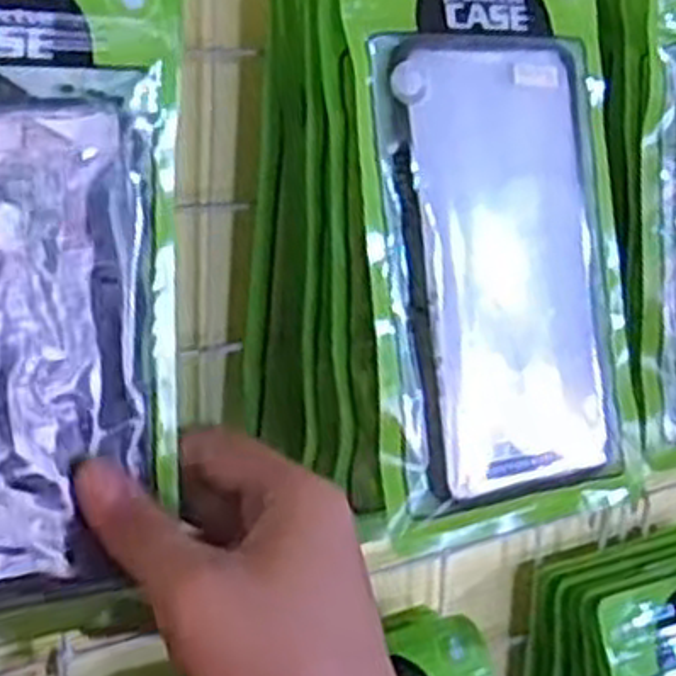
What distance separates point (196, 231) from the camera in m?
0.454

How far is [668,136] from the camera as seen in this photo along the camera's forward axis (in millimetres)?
461

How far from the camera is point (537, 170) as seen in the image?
0.418 m

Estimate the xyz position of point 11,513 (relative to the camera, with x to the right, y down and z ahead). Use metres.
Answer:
(-0.098, 0.052, 0.366)

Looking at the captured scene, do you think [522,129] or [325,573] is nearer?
[325,573]

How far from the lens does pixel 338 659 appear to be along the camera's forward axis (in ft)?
1.103

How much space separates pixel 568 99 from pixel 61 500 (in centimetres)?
22.4

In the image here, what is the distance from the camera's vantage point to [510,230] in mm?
410

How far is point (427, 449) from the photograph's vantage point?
39.9cm

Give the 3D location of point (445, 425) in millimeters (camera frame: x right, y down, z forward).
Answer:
(37, 29, 404)

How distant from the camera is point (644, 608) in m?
0.550

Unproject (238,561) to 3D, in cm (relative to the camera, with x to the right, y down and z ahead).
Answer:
(-2.8, 6.3, 34.6)

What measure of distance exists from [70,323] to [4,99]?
7.1 cm

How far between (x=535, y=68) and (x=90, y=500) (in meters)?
0.212

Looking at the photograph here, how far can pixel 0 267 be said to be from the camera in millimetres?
356

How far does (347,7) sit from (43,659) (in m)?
0.273

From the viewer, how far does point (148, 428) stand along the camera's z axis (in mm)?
383

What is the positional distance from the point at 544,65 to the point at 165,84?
14.1cm

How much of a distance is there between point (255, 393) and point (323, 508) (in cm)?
10.0
